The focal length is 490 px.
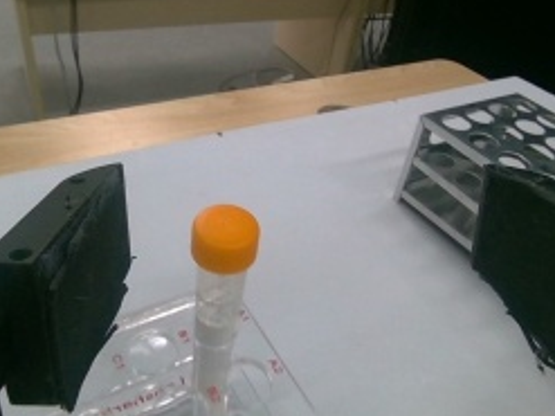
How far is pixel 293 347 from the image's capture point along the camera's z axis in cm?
26.2

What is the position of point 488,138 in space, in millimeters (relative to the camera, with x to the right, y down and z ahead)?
(133, -44, 314)

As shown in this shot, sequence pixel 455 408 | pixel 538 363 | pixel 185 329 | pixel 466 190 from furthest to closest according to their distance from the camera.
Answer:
1. pixel 466 190
2. pixel 538 363
3. pixel 455 408
4. pixel 185 329

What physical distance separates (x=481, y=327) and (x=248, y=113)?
0.951 ft

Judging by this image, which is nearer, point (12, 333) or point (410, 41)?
point (12, 333)

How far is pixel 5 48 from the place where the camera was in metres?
2.001

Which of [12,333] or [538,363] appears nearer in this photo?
[12,333]

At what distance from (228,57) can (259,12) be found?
1.823ft

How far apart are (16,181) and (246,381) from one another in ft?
0.820

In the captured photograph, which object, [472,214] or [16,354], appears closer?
[16,354]

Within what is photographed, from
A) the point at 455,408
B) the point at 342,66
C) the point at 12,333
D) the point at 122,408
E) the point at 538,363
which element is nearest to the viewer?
the point at 12,333

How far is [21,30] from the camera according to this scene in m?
1.321

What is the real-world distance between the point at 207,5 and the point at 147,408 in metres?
1.521

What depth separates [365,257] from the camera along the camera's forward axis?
12.65 inches

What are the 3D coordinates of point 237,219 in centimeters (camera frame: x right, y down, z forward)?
(-1.3, 0.3, 15.1)

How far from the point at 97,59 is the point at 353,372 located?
1.990 meters

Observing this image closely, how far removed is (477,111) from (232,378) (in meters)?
0.265

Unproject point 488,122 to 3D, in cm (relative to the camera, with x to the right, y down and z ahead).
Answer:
(14.0, -5.7, 33.0)

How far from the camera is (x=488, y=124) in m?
0.328

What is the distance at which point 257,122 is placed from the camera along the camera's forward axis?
470 mm

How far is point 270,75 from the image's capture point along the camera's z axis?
6.656 ft

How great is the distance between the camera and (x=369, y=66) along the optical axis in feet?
6.065

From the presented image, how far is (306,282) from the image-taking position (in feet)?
0.979
